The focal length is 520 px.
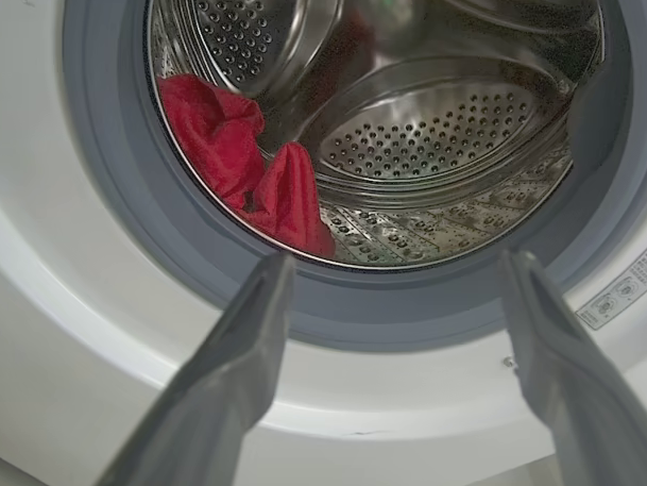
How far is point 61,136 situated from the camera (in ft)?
1.086

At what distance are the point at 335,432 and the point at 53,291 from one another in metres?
0.228

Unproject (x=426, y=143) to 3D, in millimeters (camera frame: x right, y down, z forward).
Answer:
(141, -137, 706)

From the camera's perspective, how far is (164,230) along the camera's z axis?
35.8 centimetres

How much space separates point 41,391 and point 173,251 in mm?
177

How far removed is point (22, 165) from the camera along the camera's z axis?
34.6cm

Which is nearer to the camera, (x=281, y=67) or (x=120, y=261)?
(x=120, y=261)

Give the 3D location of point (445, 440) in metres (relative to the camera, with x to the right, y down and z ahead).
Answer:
(0.097, 0.158, 0.408)

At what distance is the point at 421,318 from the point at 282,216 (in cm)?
16.8

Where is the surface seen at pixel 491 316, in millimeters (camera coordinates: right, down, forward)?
(117, 52, 355)

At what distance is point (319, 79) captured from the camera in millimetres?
676

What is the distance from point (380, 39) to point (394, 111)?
0.306ft

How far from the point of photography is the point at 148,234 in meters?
0.361

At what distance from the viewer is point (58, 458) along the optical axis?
0.493 metres

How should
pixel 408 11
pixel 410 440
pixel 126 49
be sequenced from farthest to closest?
pixel 408 11, pixel 410 440, pixel 126 49

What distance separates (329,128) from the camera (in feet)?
2.342

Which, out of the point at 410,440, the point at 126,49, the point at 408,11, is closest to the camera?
the point at 126,49

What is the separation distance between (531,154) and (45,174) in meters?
0.556

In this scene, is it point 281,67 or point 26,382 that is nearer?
point 26,382

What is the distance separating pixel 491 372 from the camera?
1.275 feet

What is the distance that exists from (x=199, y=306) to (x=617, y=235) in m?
0.290

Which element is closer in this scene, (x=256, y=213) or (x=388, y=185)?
(x=256, y=213)

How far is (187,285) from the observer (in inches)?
15.01
